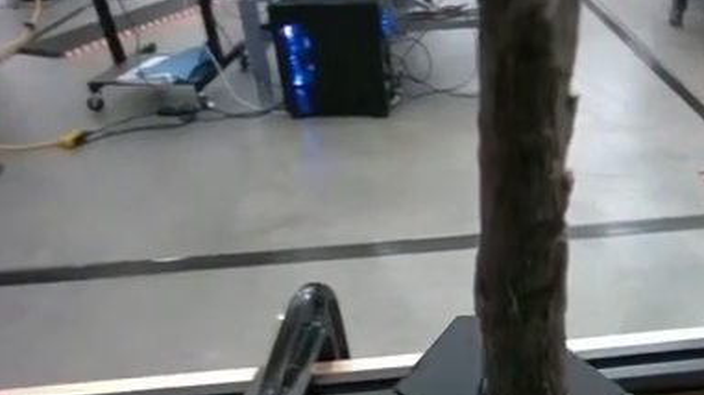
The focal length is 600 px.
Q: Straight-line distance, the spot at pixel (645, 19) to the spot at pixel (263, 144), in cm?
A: 242.4
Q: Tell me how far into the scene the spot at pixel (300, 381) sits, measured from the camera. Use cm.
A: 25.5
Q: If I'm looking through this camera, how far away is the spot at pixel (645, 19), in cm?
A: 342.7
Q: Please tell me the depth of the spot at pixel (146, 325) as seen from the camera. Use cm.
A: 167.0
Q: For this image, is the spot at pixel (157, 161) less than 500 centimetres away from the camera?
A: Yes
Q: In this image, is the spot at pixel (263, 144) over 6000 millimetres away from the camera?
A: No
